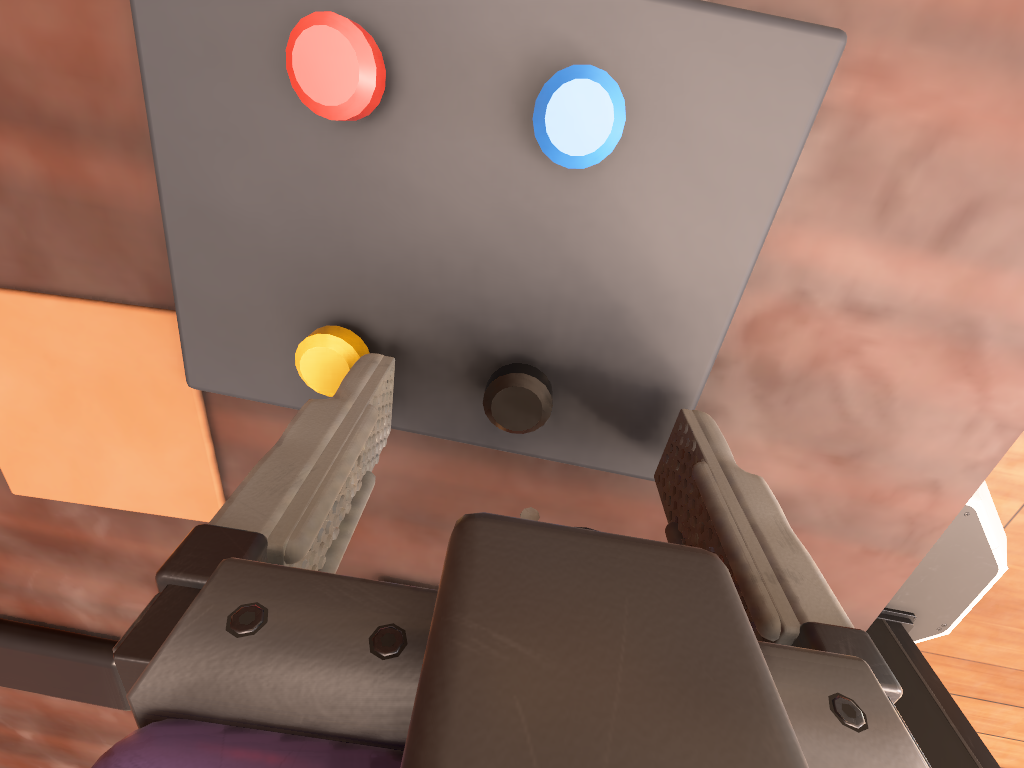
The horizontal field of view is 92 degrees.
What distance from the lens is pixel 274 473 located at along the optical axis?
0.10 metres

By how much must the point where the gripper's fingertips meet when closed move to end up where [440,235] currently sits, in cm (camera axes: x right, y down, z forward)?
(-2.7, -5.5, -1.1)

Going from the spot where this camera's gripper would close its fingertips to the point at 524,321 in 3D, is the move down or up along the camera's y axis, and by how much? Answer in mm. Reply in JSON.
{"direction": "up", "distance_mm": 31}

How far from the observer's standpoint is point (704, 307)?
0.15 m

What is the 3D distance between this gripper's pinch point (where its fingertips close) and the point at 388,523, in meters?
0.10

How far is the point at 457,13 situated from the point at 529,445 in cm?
12.8

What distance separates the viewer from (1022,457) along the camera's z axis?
1.01 m

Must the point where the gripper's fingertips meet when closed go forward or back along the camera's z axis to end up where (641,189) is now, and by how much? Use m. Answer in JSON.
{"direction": "back", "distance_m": 0.022}

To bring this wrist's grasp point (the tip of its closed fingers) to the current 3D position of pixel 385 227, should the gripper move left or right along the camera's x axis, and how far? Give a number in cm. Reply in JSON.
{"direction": "left", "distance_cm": 4.4}

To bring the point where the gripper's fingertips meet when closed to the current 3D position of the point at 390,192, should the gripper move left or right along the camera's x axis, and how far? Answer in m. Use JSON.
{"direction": "left", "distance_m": 0.041}

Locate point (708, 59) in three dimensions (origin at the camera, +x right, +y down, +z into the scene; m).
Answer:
(0.048, -0.080, 0.121)

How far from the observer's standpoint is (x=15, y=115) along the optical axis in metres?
0.15

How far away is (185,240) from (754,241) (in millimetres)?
171

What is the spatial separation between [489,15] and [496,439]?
124 mm

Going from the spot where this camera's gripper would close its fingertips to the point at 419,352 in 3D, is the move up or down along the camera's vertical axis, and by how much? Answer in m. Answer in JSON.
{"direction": "up", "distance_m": 0.022}

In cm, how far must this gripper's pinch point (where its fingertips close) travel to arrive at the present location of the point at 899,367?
12.3

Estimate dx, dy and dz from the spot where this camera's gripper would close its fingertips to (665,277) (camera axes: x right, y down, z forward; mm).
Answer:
(39, -43, -11)

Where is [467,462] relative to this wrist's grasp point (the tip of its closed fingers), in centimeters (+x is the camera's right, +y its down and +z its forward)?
(-2.4, 2.0, 3.8)

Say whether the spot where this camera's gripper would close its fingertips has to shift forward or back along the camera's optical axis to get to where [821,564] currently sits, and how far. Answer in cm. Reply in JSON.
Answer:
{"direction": "forward", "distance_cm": 4.6}

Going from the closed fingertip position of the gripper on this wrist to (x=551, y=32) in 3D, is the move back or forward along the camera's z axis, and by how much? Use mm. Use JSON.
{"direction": "back", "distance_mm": 36}
